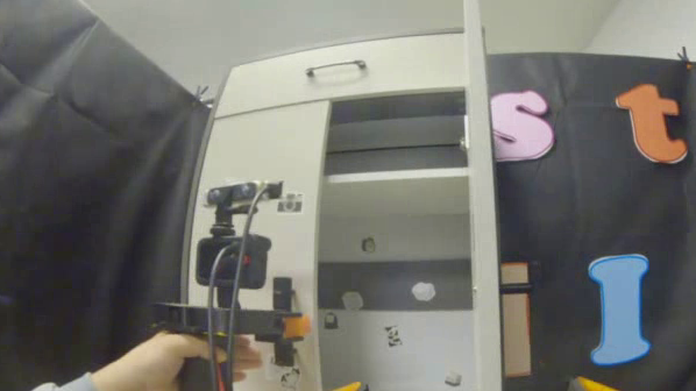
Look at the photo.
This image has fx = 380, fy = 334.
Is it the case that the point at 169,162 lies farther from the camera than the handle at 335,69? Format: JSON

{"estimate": true}

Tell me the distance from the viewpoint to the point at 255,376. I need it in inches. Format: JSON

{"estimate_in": 20.8}

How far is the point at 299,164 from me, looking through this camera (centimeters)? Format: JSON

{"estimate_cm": 62.4}

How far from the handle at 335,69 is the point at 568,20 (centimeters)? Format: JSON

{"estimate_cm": 211.5}

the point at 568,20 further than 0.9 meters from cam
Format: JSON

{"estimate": true}

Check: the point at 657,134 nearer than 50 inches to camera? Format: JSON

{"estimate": true}

